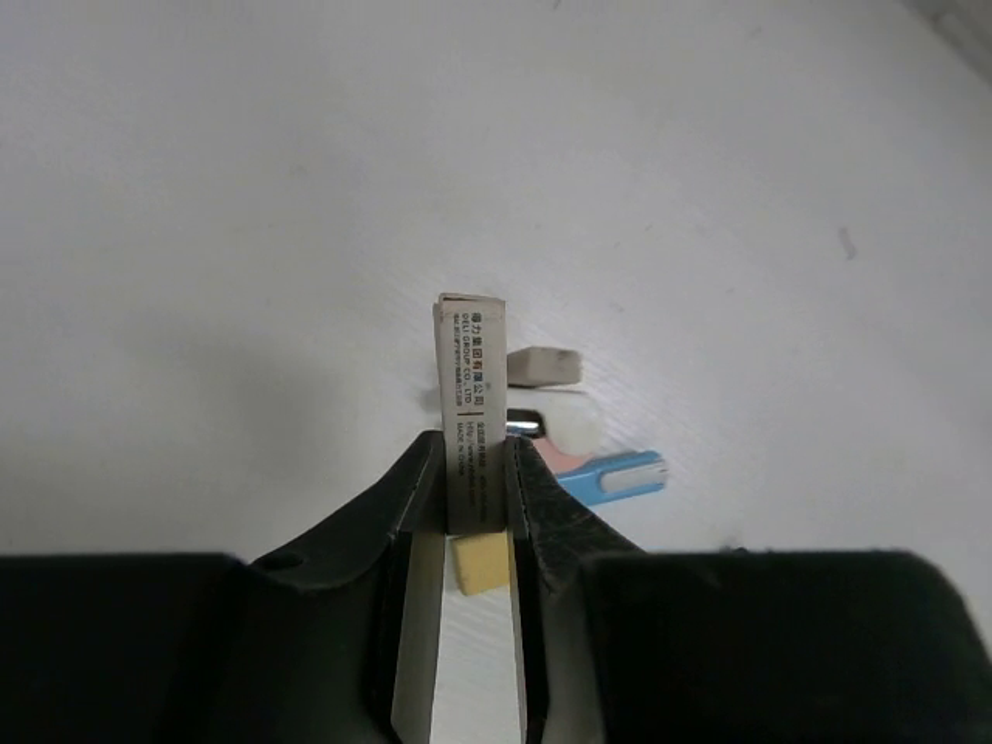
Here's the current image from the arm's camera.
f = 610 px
For someone standing across from the camera and looking straight back at it, is the light blue pen-like cutter to the left or right of the white eraser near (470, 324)? -> left
Compared with the light blue pen-like cutter, does the white eraser need the focus ring turned more toward minimum focus? -> yes
Suppose a coordinate system puts the light blue pen-like cutter at a lower x than the white eraser. Toward which image side, left or right, does x increase? -> left
Working up from the photo's lower edge, would the light blue pen-like cutter be met sooner than the white eraser? -> yes
